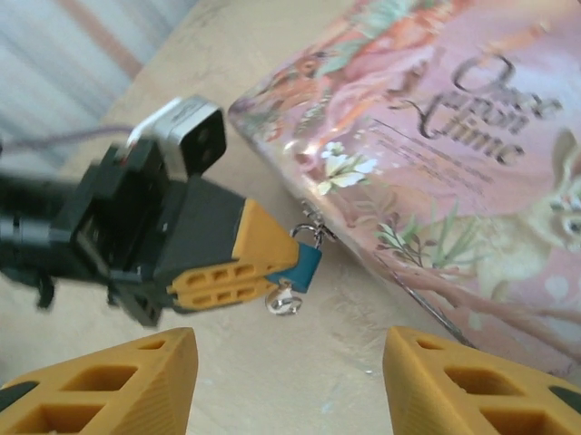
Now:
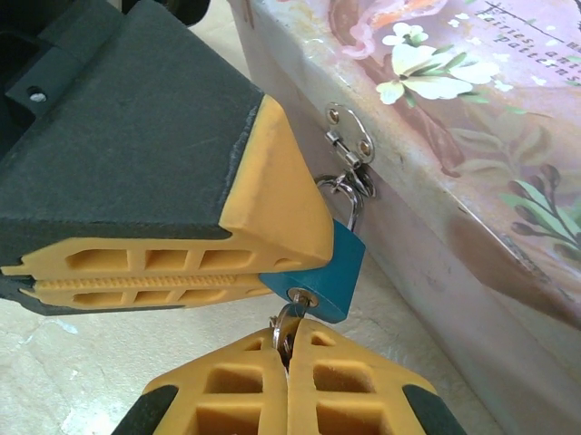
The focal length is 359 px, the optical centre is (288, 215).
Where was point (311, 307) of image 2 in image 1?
moved
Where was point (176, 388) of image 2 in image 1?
on the gripper
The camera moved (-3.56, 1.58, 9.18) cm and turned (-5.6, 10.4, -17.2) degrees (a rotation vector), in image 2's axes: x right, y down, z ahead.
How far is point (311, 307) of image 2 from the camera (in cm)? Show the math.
In image 1: it moved, so can't triangulate
Depth ≈ 9.3 cm
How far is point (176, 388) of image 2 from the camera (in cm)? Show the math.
In image 1: it moves with the camera, so can't triangulate
Depth ≈ 6.4 cm
